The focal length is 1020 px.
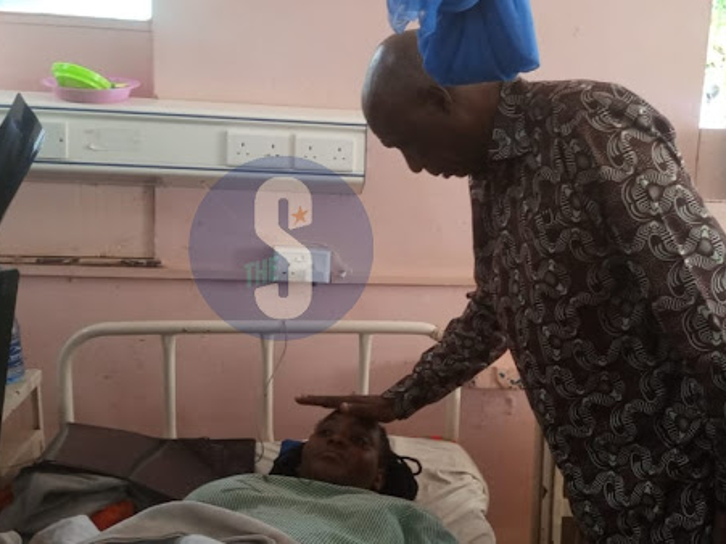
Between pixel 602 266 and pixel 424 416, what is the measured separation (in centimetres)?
126

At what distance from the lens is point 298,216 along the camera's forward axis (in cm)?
232

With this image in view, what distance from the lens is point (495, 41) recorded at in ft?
4.16

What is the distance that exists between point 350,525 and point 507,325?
560mm

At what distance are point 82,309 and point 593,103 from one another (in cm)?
143

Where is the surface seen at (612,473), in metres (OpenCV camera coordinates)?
(0.34, 0.28, 1.37)

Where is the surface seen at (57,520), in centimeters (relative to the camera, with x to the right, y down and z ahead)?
(-53, 43, 182)

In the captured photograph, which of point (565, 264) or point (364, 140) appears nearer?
point (565, 264)

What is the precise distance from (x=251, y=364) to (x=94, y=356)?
0.36m

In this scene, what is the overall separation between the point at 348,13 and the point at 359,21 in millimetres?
30

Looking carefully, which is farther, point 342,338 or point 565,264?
point 342,338

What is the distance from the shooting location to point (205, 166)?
2186mm

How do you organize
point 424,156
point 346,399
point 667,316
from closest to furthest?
1. point 667,316
2. point 424,156
3. point 346,399

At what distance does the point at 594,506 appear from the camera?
140 cm

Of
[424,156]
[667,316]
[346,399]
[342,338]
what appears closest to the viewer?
[667,316]

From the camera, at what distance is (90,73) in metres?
2.14

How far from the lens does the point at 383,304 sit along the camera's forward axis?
2.41 m

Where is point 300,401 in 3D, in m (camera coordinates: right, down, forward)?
(-0.12, 0.24, 1.91)

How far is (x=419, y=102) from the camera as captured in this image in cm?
139

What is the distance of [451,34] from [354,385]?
132 centimetres

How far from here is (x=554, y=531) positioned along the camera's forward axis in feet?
6.82

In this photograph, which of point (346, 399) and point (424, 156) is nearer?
point (424, 156)

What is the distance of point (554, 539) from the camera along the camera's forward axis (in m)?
2.08
